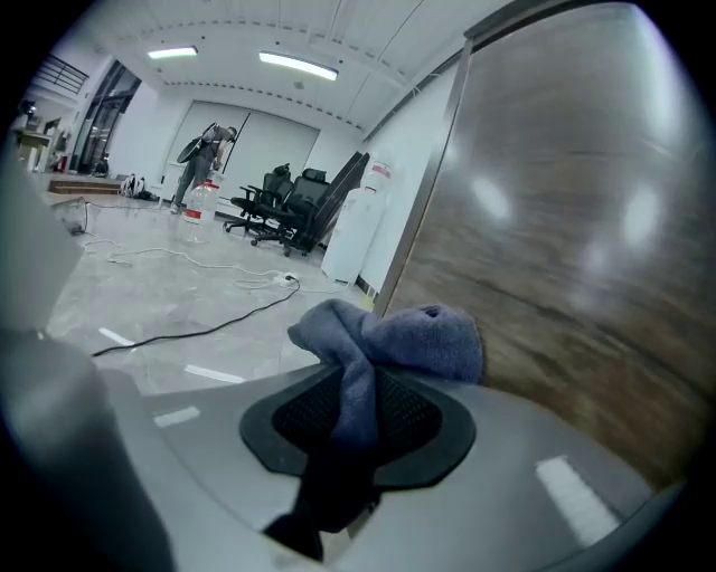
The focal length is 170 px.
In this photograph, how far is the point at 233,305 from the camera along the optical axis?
0.56m

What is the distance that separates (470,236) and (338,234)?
1419 millimetres

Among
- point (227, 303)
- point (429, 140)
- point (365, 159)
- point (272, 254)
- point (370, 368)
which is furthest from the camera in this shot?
point (365, 159)

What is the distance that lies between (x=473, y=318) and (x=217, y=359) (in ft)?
1.76

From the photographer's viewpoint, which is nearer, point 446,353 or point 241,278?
point 446,353

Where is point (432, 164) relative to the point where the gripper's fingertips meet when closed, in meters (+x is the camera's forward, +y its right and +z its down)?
(0.010, 0.064, -0.152)

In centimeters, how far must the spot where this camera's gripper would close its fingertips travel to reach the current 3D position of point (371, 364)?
1.6

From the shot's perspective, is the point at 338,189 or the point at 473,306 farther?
the point at 338,189

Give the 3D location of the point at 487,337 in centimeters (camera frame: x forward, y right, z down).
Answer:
(6.0, 5.3, 2.3)

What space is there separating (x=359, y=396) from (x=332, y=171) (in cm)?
376.0

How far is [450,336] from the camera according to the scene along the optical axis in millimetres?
83

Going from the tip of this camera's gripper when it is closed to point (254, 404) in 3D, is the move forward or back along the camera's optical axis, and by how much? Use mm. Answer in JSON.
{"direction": "back", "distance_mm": 61}

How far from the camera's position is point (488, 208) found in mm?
70

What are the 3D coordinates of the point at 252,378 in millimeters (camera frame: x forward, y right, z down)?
(337, -276, 234)

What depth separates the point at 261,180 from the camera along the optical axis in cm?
269.6

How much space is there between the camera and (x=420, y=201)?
0.12m

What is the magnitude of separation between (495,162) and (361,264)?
1438 millimetres

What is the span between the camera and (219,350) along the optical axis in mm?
360

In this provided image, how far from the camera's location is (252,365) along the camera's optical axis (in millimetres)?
371

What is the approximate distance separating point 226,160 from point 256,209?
2.14 meters

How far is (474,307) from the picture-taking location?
73 mm

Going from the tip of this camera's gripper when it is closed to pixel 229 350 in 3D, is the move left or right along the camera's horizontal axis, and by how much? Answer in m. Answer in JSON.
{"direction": "left", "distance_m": 0.367}

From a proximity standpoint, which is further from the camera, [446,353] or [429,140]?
[429,140]

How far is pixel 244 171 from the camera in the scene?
8.276 feet

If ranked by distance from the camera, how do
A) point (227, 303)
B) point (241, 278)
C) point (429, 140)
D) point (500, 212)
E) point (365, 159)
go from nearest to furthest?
point (500, 212) < point (227, 303) < point (241, 278) < point (429, 140) < point (365, 159)

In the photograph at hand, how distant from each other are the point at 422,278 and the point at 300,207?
2073 mm

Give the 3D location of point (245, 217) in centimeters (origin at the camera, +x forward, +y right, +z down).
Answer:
(188.8, -158.4, -89.4)
